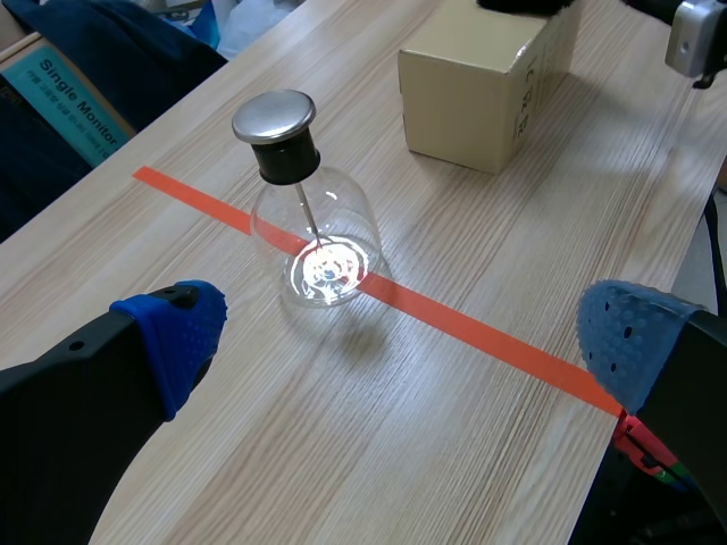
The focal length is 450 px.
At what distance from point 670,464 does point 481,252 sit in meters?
0.189

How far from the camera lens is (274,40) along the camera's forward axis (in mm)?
630

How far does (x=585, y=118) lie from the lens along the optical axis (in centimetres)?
42.8

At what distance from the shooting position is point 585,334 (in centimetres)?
10.5

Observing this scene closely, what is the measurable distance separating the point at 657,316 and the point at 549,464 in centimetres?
21.9

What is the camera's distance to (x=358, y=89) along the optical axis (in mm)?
524

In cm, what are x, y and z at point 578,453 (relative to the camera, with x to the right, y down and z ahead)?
(12.8, 10.4, 26.8)

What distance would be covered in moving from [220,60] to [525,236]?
2.046 feet

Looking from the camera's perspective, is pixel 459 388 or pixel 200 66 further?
pixel 200 66

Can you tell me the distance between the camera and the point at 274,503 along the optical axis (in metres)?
0.284

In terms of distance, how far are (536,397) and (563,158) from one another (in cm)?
23.1

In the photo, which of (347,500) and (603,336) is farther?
(347,500)

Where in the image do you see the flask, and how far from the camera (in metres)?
(315, 243), 0.314 metres

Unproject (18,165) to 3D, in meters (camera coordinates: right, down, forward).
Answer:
(-0.402, -0.136, 0.510)

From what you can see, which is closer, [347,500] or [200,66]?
[347,500]

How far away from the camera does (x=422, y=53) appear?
0.354 meters

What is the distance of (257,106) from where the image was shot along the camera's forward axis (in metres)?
0.262

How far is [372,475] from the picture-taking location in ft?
0.927
